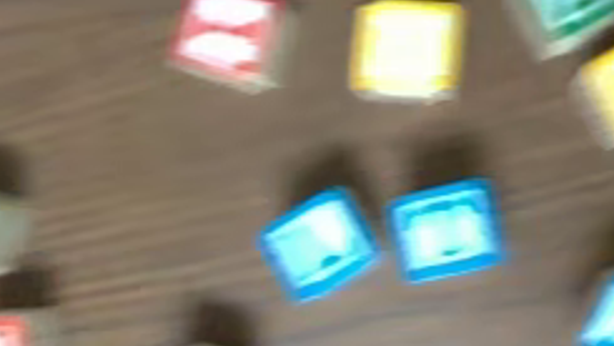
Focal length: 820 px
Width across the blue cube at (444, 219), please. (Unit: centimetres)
About 3.5 cm.
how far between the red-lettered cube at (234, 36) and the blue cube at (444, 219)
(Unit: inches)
3.9 in or so.
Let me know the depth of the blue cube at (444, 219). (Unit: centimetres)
It's about 28.2 cm away.
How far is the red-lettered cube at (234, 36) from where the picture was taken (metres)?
Somewhere near 0.290 m.
